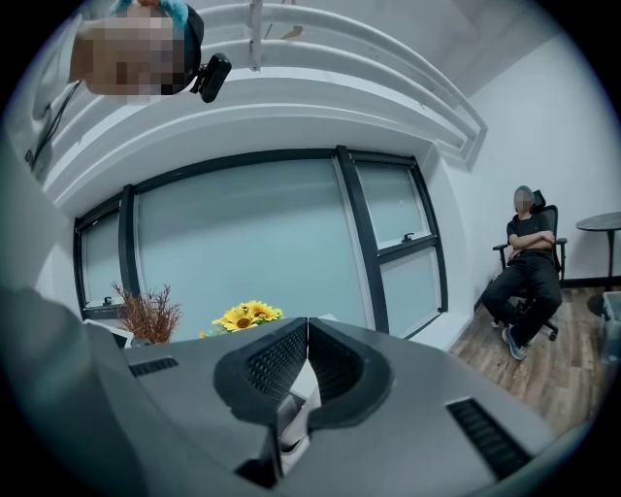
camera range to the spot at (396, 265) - 1104 millimeters
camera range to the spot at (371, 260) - 939 millimeters
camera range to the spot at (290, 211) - 949 millimeters
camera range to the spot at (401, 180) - 1239 millimeters
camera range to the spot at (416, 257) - 1178 millimeters
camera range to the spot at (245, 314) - 346 millimeters
